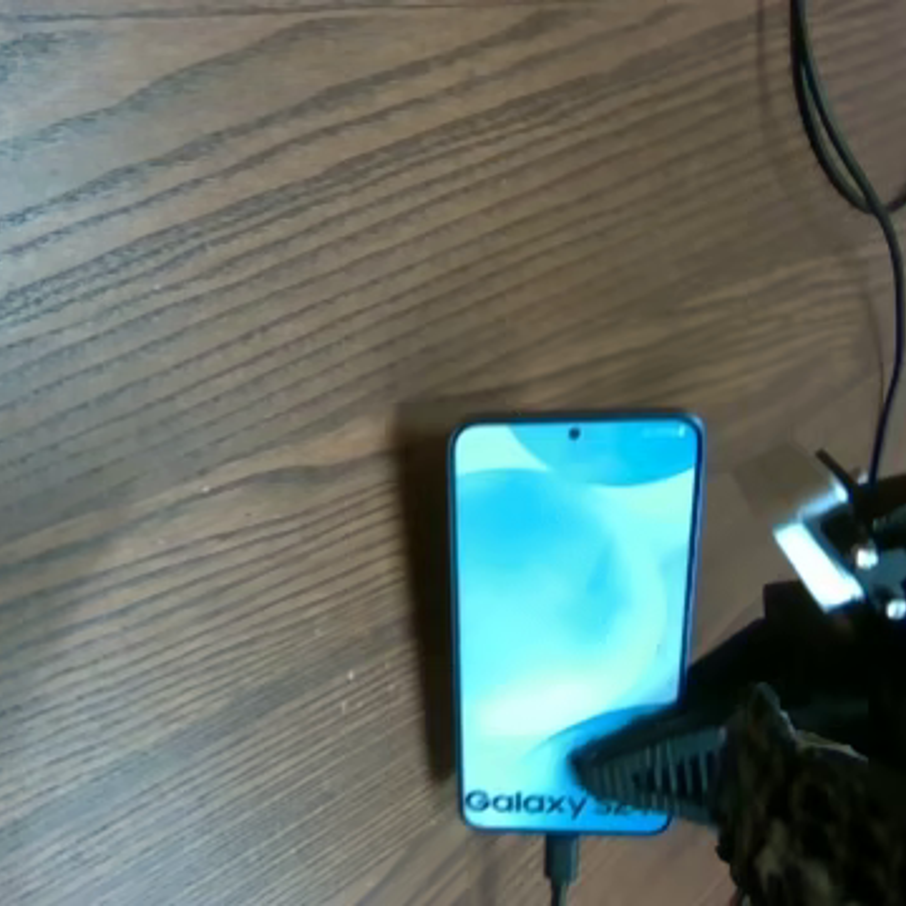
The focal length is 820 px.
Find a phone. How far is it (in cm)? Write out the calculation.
Pixel: (577, 486)
Edges: (454, 622), (688, 622)
Size in the image = 688 - 454 = 234 px
Real size ≈ 7.5 cm
Depth = focal length * real size / size in the image = 820 * 7.5 / 234 = 26.3 cm
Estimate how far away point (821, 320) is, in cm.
42.7
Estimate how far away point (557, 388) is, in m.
0.317
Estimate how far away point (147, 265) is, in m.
0.219
